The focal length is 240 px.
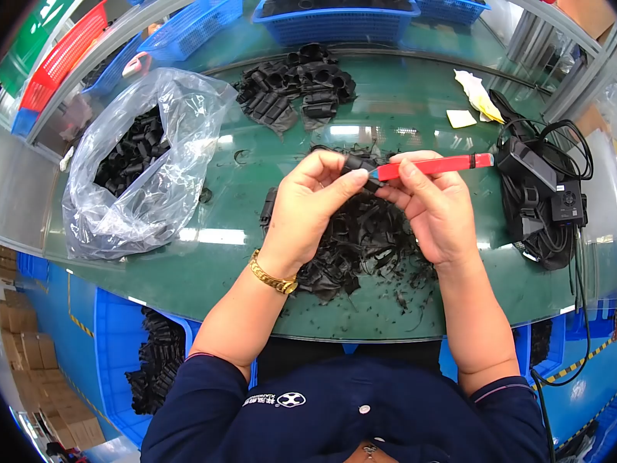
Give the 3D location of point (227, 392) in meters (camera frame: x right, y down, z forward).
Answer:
(-0.092, 0.176, 0.206)

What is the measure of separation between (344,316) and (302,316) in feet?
0.200

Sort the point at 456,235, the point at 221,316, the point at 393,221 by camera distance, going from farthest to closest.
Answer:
the point at 393,221 → the point at 221,316 → the point at 456,235

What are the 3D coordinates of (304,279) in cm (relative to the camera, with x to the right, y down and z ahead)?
(-0.6, 6.7, 32.6)

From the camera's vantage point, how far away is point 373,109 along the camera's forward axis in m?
0.763

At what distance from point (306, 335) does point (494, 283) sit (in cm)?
31.5

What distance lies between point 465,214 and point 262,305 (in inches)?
9.27

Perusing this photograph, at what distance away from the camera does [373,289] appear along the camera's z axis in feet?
1.070

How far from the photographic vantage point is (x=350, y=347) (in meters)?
0.522

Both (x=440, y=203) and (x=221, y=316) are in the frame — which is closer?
(x=440, y=203)

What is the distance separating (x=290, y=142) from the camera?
1.327 feet

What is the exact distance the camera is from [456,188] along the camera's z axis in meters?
0.202

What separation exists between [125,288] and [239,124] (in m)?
0.464

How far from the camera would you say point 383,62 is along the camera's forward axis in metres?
0.482

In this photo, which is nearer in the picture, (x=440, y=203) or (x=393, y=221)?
(x=440, y=203)

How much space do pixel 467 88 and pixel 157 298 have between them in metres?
0.789

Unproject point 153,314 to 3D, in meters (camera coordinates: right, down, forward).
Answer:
(-0.585, 0.313, 0.711)

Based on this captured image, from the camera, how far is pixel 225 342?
0.871 feet

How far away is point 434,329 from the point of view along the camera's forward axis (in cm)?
29.5

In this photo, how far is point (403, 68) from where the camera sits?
0.512 m

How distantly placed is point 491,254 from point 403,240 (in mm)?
163

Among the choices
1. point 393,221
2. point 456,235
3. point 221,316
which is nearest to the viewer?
point 456,235
